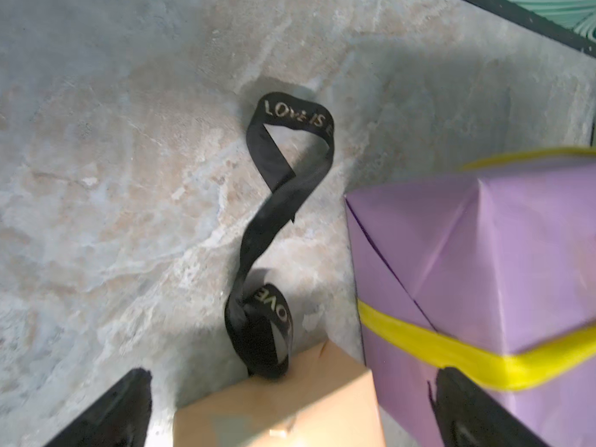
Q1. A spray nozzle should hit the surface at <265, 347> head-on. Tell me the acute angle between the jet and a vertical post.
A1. Around 32°

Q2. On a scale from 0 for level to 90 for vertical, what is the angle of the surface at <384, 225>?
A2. Around 87°

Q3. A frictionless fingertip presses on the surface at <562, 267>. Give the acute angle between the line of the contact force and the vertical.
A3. Around 3°

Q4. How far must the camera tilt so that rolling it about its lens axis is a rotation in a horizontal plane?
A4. Around 22°

